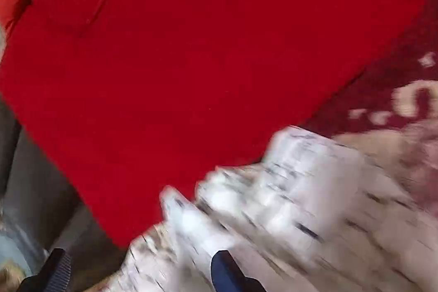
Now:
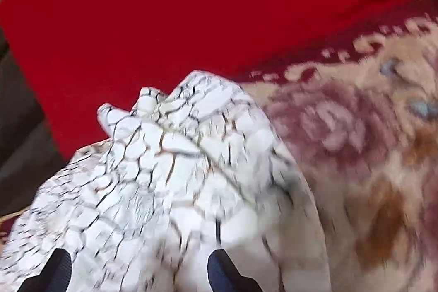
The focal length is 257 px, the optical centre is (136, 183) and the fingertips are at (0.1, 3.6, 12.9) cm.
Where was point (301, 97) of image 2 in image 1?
[435, 149]
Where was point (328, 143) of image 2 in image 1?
out of view
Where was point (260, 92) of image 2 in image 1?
[382, 151]
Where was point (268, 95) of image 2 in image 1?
[395, 155]
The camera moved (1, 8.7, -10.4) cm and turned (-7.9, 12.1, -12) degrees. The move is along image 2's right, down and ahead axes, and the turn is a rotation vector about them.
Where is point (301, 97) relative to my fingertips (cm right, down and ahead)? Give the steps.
Same point in image 1: (435, 149)
Lens distortion: too large to triangulate
Estimated depth ≈ 23.6 cm
Right of the camera ≈ 18.7 cm
Down from the camera ≈ -9.8 cm
Offset = (right, down, depth) − fingertips = (18.7, -9.8, 23.6) − (0.1, 3.6, 12.9) = (18.6, -13.4, 10.7) cm
Between the fingers? no
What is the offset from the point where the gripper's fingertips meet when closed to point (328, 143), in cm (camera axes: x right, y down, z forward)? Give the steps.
Same point in image 1: out of view, so can't triangulate
Estimated depth ≈ 18.6 cm
Right of the camera ≈ 17.7 cm
Down from the camera ≈ -3.7 cm
Offset = (right, down, depth) − fingertips = (17.7, -3.7, 18.6) − (0.1, 3.6, 12.9) = (17.6, -7.3, 5.7) cm
Between the fingers? no
